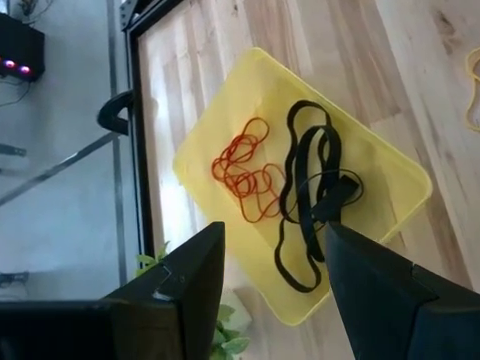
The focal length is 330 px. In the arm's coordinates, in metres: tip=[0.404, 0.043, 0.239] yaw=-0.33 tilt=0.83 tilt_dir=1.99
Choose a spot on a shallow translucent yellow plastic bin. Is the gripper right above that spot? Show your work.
Shallow translucent yellow plastic bin: at (261, 90)
Where the gripper would land: (420, 249)
Offset right in the picture ≈ -0.166 m
Offset up in the picture ≈ 0.209 m
Picture right, in the arm's axes = (cos(yaw), sin(yaw)) = (cos(-0.33), sin(-0.33)) = (0.946, -0.324)
Picture up, in the arm's axes = (-sin(yaw), cos(yaw)) = (0.324, 0.946)
Move = offset right * picture right + offset up * picture up = -0.166 * (0.946, -0.324) + 0.209 * (0.324, 0.946) = (-0.089, 0.251) m
Target = tip + move = (0.404, 0.043) + (-0.089, 0.251) = (0.315, 0.294) m
Length of the move = sqrt((-0.089)^2 + 0.251^2) = 0.266 m
Lined up (within 0.02 m)? 0.266 >= 0.02, so no
